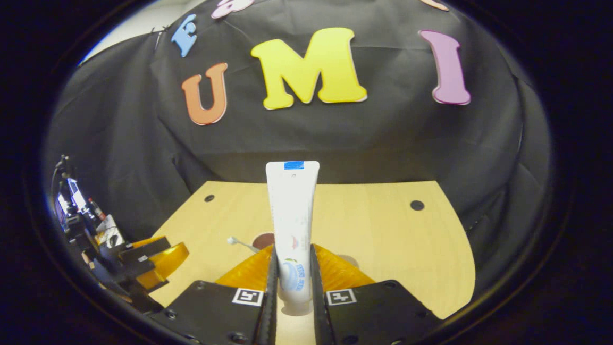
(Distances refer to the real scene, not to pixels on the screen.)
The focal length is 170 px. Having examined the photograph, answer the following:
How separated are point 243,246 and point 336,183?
0.440 m

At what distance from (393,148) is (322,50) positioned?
0.448 metres

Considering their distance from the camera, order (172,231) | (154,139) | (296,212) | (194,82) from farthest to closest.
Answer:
(154,139) → (194,82) → (172,231) → (296,212)

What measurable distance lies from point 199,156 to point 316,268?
0.885 metres

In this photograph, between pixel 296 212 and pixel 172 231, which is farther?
pixel 172 231

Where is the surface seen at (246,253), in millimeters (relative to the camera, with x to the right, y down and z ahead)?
(-164, 257, 404)

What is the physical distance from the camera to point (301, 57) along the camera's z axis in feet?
1.476

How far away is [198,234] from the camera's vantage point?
0.471 m

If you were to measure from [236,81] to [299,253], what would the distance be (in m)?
0.721

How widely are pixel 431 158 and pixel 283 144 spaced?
0.574 metres

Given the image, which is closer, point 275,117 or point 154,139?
point 275,117

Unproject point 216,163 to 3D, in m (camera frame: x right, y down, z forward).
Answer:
(-0.454, -0.048, 0.770)

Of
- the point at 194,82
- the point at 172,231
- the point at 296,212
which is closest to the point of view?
the point at 296,212

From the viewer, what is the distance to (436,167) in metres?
0.520

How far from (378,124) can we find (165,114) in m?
1.085

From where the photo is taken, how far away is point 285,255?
113 millimetres

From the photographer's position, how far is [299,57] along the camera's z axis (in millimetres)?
451

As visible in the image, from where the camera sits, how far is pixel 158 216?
2.583 feet

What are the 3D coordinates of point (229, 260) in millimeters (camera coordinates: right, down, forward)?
(-208, 279, 377)

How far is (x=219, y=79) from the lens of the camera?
0.573 metres

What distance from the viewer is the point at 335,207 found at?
1.820 feet

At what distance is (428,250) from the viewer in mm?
318
